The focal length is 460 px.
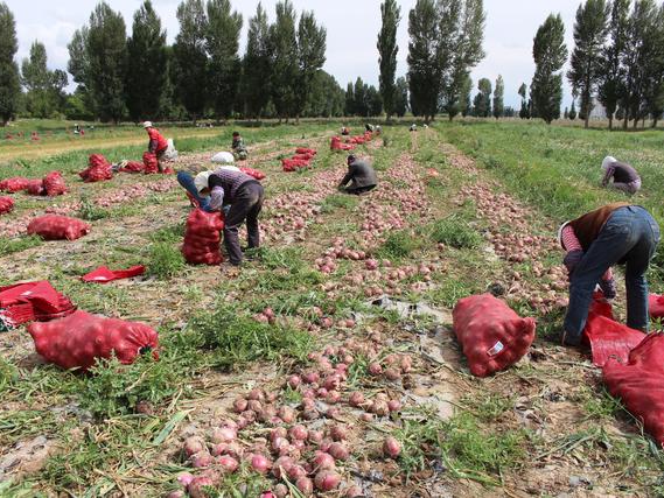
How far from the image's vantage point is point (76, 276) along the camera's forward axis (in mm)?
5954

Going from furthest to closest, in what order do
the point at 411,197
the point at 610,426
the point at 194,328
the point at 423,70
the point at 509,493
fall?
the point at 423,70
the point at 411,197
the point at 194,328
the point at 610,426
the point at 509,493

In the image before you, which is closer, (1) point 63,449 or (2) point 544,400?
(1) point 63,449

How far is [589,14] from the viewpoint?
1992 inches

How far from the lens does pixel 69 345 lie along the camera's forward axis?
368cm

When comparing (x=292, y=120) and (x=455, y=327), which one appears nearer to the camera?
(x=455, y=327)

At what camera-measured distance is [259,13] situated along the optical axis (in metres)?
51.0

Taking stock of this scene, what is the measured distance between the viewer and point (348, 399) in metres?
3.49

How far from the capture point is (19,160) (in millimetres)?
17162

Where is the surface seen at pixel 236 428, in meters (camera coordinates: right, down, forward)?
(-0.64, 1.21, 3.10)

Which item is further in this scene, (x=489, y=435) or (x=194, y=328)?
(x=194, y=328)

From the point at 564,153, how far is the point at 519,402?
17990 mm

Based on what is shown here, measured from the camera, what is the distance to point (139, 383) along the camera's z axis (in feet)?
11.0

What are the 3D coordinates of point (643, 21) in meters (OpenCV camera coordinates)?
(32.26, -23.58, 48.35)

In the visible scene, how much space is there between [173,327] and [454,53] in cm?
5751

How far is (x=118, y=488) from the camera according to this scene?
2.69m

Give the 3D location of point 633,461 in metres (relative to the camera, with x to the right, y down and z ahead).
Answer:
(1.88, 1.33, 2.92)

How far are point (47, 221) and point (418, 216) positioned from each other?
6.59 metres

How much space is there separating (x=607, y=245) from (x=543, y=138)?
82.5 feet

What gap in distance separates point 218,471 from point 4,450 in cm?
145

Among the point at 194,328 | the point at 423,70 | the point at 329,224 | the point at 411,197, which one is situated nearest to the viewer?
the point at 194,328

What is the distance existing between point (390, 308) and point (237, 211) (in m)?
2.62

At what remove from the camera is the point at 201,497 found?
2543 millimetres
